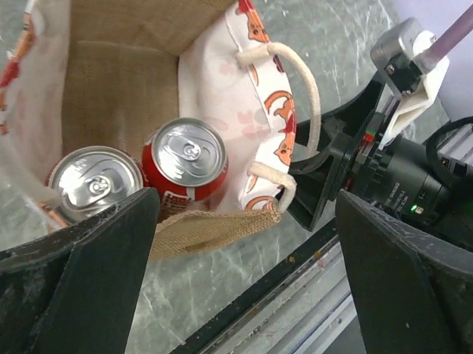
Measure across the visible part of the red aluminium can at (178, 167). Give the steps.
Physical size ≈ 5.9 cm
Edges: (147, 178), (225, 152)
Size in pixels = sqrt((225 - 147)^2 + (178 - 152)^2) = 82 px
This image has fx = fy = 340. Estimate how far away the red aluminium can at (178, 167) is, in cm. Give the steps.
Depth = focal length * physical size / size in pixels = 340 * 5.9 / 82 = 24.5 cm
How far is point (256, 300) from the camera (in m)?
0.378
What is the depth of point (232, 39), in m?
0.276
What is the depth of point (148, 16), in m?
0.289
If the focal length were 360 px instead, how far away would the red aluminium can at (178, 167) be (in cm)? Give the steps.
Depth = focal length * physical size / size in pixels = 360 * 5.9 / 82 = 25.9 cm
